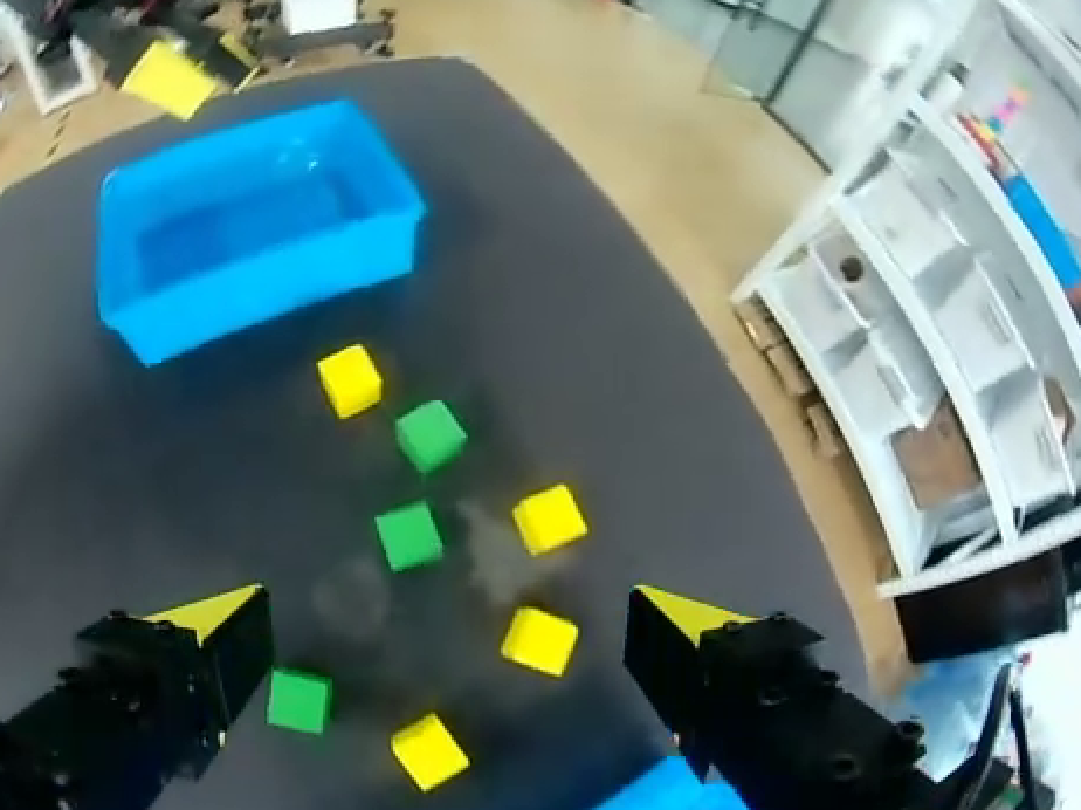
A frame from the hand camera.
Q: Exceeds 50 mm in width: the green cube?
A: no
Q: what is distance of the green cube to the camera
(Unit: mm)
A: 263
